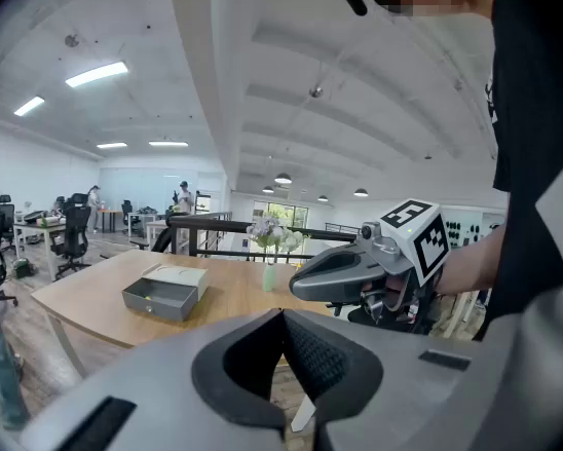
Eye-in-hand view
Comparing how far the box near (163, 295) and point (360, 237) are from the camera, the nearer is point (360, 237).
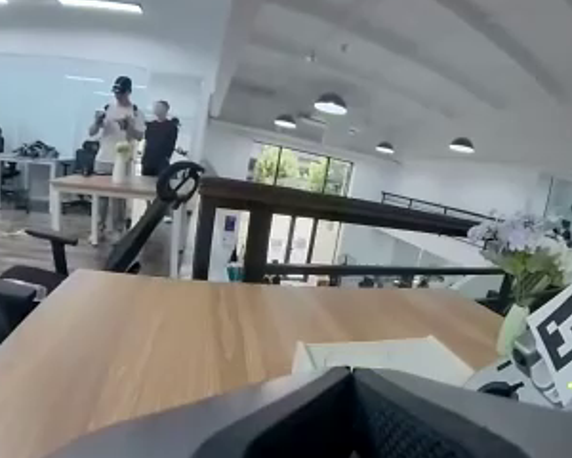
Comparing how far the box near (382, 355) and the vase near (511, 327) are from the camera, the nearer is the box.
